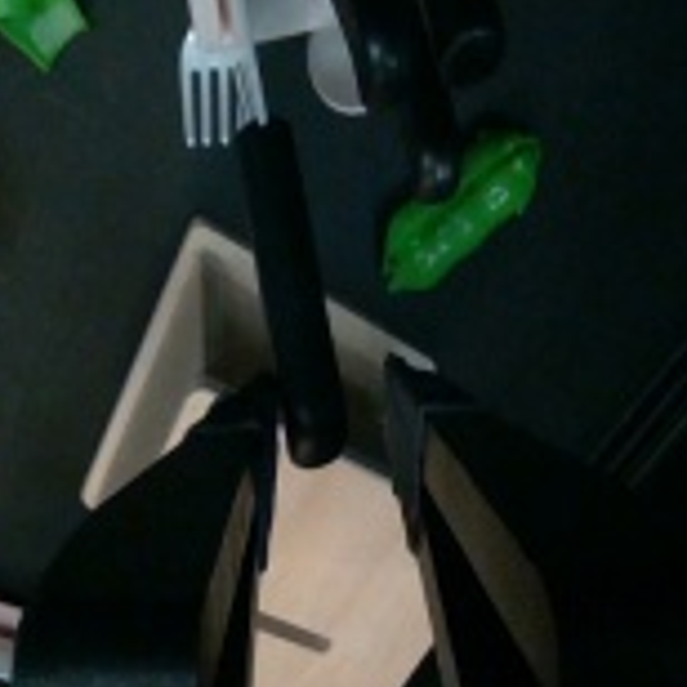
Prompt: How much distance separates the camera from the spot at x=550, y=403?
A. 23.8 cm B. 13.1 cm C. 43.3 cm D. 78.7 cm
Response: C

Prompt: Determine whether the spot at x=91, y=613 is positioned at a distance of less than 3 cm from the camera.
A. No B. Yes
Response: A

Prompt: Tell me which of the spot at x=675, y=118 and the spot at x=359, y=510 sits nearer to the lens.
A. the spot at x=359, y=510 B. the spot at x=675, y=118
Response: A

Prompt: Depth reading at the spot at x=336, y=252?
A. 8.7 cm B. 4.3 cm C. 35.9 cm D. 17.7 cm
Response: C

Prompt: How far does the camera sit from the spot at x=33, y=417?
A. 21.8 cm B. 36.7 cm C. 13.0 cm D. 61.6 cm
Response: B

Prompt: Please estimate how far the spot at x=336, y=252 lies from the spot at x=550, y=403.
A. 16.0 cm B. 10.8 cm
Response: A

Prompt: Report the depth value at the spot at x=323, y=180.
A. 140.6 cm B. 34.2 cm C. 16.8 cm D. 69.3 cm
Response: B

